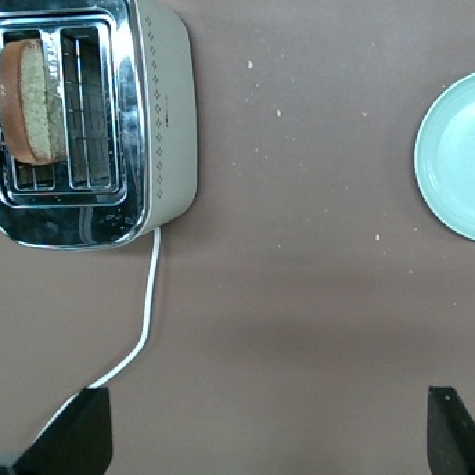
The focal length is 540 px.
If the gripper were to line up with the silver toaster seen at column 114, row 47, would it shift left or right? Left.
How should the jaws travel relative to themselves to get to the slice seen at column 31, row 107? Left 212 mm / up 110 mm / forward 277 mm.
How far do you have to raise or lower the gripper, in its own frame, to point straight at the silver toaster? Up 161 mm.
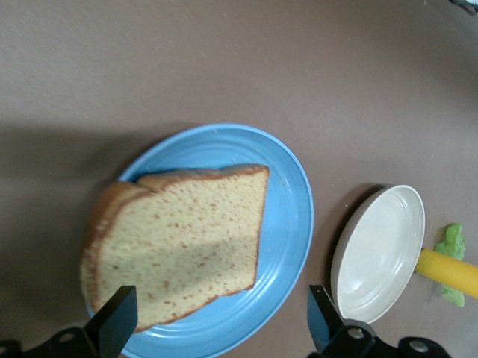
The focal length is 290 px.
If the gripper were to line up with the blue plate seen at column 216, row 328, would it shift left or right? Left.
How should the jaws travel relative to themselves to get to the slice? Left 32 mm / up 26 mm / forward 24 mm.
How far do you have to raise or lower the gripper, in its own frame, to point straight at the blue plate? Down 77 mm.
